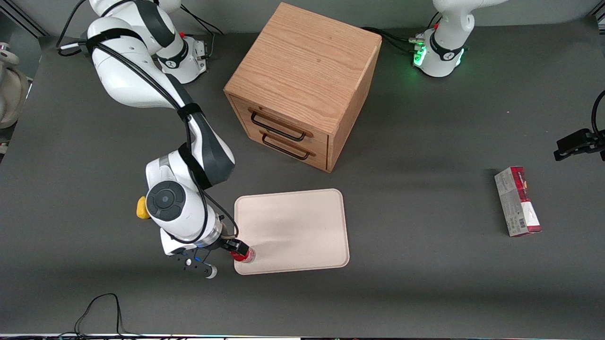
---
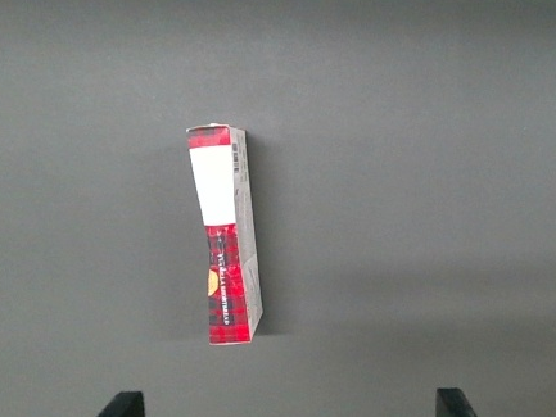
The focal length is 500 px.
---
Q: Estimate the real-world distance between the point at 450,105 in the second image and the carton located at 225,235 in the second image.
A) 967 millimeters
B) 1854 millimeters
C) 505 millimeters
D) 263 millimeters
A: D
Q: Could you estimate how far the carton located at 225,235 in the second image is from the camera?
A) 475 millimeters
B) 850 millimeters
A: A
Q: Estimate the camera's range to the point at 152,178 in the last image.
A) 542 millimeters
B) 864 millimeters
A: A
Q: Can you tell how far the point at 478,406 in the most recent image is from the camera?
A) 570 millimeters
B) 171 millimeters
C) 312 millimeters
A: A
